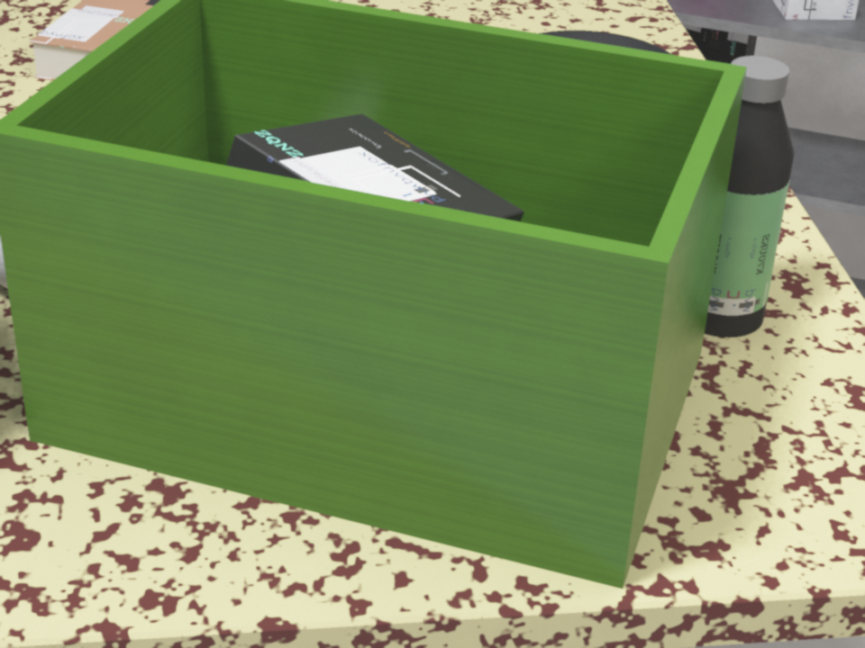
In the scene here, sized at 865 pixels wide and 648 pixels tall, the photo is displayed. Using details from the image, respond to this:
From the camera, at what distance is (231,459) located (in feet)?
2.322

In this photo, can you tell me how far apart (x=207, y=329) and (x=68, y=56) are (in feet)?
1.594

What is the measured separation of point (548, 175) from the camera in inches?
31.24

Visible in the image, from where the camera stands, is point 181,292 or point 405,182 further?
point 405,182

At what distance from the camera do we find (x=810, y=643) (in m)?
1.815

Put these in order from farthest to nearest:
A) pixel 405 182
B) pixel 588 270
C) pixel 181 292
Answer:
1. pixel 405 182
2. pixel 181 292
3. pixel 588 270

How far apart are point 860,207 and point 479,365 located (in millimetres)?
1321

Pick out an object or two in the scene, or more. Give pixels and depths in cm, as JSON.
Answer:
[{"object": "bottle", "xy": [752, 202], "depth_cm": 79.7}]

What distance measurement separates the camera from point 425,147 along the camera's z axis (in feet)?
2.652

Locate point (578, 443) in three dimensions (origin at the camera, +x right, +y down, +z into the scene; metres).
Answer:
(0.062, 0.051, 0.637)

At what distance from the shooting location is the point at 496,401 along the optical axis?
25.19 inches

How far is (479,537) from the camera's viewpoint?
683mm

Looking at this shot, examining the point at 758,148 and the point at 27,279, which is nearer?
the point at 27,279

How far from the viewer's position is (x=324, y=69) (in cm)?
80.3

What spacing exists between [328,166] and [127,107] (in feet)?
0.382

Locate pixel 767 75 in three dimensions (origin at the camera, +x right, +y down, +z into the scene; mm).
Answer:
(172, -128, 773)

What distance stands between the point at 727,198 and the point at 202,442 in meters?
0.305

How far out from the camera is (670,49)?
118.5 centimetres
